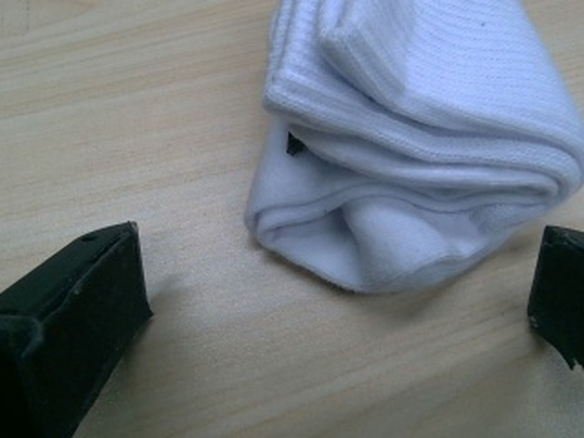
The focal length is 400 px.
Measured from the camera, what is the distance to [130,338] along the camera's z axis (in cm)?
8.6

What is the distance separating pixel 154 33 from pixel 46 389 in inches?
4.92

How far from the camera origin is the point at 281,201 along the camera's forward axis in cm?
9.3

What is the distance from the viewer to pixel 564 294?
0.245 ft

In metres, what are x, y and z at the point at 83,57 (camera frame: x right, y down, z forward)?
(-0.072, -0.056, 0.138)

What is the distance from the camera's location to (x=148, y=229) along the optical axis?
10.8 centimetres

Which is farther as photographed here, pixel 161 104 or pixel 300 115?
pixel 161 104

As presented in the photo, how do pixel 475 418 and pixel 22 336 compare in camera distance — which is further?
pixel 475 418

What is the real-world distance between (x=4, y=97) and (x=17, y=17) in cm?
4.0

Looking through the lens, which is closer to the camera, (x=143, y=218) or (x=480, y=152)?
(x=480, y=152)

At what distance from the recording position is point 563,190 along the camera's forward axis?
0.289 ft

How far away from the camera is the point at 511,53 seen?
89 mm

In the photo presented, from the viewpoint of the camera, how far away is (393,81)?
74mm

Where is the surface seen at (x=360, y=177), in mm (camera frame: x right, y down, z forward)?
(15, -9, 87)

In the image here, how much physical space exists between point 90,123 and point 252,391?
0.095m

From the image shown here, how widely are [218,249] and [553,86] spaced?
0.291 feet

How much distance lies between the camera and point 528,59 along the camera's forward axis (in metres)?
0.089

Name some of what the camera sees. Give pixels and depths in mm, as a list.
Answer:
- sock (420, 137): 79 mm
